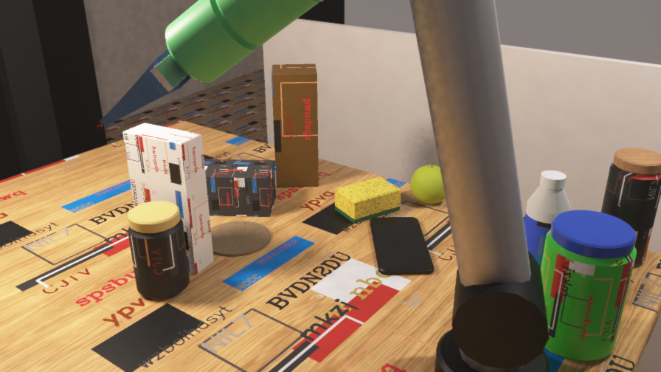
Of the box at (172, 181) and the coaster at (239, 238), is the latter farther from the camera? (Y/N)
Y
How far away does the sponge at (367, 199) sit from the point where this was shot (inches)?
about 37.0 in
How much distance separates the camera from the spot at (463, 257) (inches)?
about 22.0 in
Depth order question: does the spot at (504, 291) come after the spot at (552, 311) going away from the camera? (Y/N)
N
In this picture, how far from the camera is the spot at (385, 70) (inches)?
about 54.3 in
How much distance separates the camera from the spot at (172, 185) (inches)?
about 30.4 in
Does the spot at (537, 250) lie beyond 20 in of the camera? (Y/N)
Y
